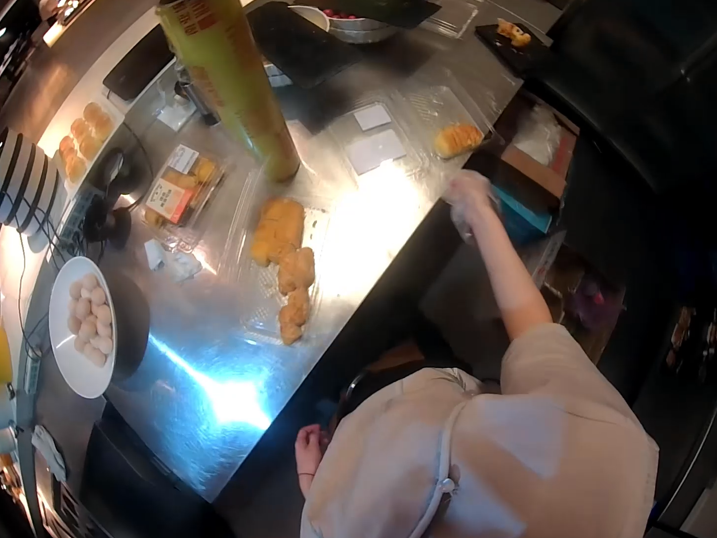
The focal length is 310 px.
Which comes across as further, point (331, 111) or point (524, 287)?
point (331, 111)

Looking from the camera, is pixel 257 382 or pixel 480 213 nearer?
pixel 480 213

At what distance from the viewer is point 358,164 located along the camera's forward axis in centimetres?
62.3

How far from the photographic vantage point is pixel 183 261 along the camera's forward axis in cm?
59.6

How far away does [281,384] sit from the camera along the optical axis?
564mm

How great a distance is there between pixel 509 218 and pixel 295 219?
111.5 centimetres

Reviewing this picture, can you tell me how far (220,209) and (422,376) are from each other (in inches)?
21.45

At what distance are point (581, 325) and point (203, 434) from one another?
56.50 inches

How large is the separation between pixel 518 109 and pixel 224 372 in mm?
1381

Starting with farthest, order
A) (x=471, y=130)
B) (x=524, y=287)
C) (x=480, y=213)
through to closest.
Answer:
(x=471, y=130) > (x=480, y=213) > (x=524, y=287)

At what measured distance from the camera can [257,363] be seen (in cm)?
56.8

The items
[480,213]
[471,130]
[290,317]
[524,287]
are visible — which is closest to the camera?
[524,287]

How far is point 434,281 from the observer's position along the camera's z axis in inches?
56.36

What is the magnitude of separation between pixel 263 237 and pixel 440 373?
0.408 meters

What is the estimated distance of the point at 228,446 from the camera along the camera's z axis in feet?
1.793

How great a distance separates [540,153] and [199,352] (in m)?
1.340

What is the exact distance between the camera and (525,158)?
1012 mm

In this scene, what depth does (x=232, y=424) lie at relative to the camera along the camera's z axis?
55.4 centimetres

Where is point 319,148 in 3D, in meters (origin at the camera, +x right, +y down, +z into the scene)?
(-0.090, -0.265, 0.636)

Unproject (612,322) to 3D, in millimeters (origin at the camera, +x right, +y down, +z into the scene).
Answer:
(1140, 251, 1006)

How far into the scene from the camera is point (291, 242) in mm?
573

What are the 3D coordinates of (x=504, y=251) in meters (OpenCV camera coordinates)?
(0.213, -0.025, 0.412)

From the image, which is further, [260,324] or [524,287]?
[260,324]
